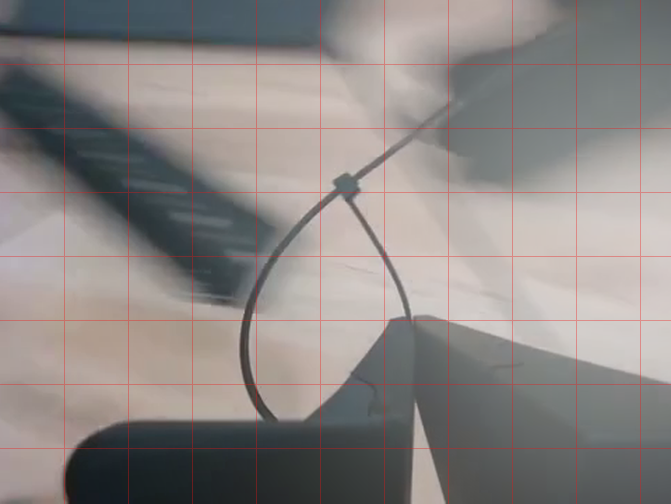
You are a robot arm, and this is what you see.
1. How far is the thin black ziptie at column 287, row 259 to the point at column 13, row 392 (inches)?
Straight-line distance, the thin black ziptie at column 287, row 259 to the point at column 13, row 392: 8.2 inches.
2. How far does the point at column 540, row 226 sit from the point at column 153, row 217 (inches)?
Going straight from the point at column 153, row 217 to the point at column 540, row 226 covers 8.9 inches.
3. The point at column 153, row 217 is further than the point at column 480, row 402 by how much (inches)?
The depth of the point at column 153, row 217 exceeds that of the point at column 480, row 402 by 8.9 inches.
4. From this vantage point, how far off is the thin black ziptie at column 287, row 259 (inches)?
The range from the camera to the thin black ziptie at column 287, row 259 is 9.6 inches.
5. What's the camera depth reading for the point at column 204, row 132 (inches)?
The point at column 204, row 132 appears at a camera distance of 11.6 inches.
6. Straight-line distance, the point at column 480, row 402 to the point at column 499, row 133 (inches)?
The distance of the point at column 480, row 402 from the point at column 499, row 133 is about 6.3 inches.
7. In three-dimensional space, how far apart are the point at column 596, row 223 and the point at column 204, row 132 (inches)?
The direct distance between the point at column 596, row 223 and the point at column 204, row 132 works out to 9.1 inches.
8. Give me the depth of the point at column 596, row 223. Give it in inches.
The distance between the camera and the point at column 596, row 223 comes out to 7.3 inches.
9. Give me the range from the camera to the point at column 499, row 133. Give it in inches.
From where the picture was taken, the point at column 499, row 133 is about 7.7 inches away.
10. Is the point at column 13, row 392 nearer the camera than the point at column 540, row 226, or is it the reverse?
From the camera's viewpoint, the closer of the point at column 13, row 392 and the point at column 540, row 226 is the point at column 540, row 226.
